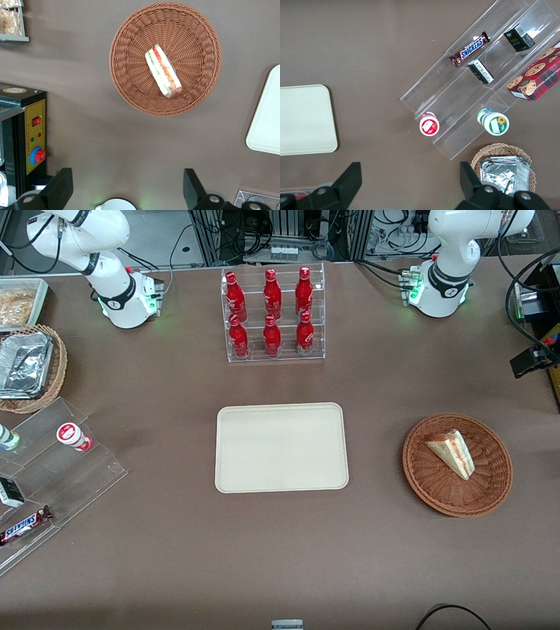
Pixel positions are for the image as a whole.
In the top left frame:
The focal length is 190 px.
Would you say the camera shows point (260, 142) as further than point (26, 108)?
Yes

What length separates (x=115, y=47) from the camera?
0.505 m

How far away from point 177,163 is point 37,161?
1.513 feet

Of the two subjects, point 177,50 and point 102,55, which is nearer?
point 177,50

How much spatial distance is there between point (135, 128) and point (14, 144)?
0.358 m

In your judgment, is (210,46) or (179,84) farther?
(210,46)

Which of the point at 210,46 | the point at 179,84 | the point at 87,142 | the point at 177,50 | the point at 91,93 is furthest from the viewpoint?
the point at 87,142

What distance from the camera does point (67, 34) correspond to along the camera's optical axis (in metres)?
0.564

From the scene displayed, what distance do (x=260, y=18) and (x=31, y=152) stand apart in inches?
29.94

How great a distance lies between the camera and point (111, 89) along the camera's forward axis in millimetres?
592

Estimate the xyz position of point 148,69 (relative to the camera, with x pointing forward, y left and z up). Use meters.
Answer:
(0.552, -0.024, 0.104)

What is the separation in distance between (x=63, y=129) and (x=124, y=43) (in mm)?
360

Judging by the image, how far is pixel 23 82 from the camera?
2.044 feet

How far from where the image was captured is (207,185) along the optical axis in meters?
0.639

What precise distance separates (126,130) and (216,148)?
0.301 m

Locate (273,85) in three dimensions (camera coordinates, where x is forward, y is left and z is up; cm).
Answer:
(52.4, -37.8, 5.5)

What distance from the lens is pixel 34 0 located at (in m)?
0.551

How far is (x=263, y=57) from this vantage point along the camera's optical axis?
0.512 m

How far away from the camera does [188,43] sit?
51.6 centimetres

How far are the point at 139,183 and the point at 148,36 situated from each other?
1.617 feet

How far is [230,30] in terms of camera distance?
505 millimetres

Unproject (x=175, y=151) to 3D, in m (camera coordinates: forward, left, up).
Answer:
(0.620, -0.118, -0.155)

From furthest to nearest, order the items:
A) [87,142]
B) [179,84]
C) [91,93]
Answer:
[87,142] → [91,93] → [179,84]
